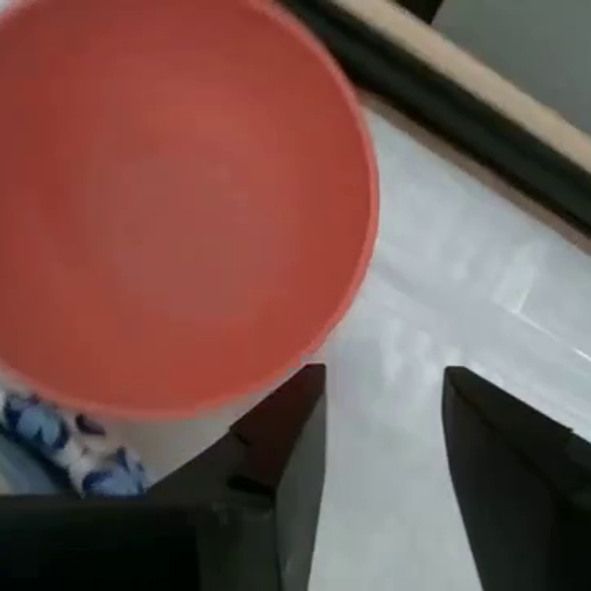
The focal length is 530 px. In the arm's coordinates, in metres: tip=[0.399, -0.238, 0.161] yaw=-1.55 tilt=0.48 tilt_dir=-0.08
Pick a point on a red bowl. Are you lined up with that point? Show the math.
Red bowl: pixel (142, 179)
Spot straight below the gripper: (338, 374)
Error right in the image ≈ -0.087 m
Error up in the image ≈ 0.085 m
Image right, in the arm's axes = (cos(yaw), sin(yaw)) = (cos(-1.55), sin(-1.55)) = (0.021, -1.000)
Image up, in the arm's axes = (-sin(yaw), cos(yaw)) = (1.000, 0.021)
Move = error right × image right + error up × image up = -0.087 × (0.021, -1.000) + 0.085 × (1.000, 0.021) = (0.083, 0.089) m
Goal = tip + move = (0.399, -0.238) + (0.083, 0.089) = (0.482, -0.149) m
Distance to move = √(0.083² + 0.089²) = 0.122 m
Lined up (within 0.02 m)? 0.122 ≥ 0.02, so no
